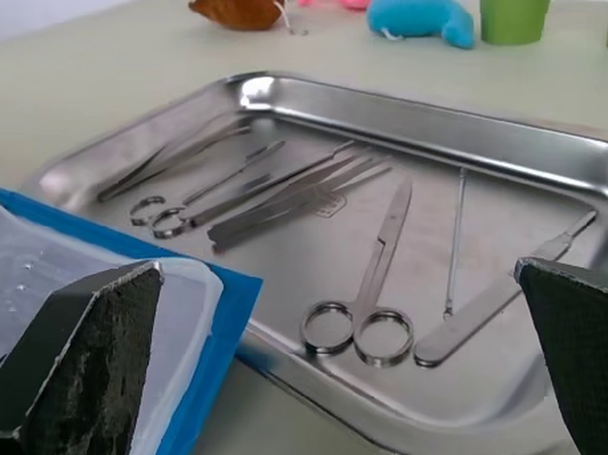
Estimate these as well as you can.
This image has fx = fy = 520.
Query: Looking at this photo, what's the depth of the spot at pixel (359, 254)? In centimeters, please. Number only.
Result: 25.7
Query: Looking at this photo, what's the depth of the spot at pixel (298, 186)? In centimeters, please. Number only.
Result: 31.2
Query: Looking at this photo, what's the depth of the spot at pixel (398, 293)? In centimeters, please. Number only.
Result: 23.2
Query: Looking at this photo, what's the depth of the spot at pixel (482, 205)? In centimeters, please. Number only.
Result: 27.5
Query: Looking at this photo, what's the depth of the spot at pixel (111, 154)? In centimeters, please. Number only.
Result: 33.8
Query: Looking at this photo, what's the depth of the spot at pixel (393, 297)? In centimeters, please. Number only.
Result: 22.9
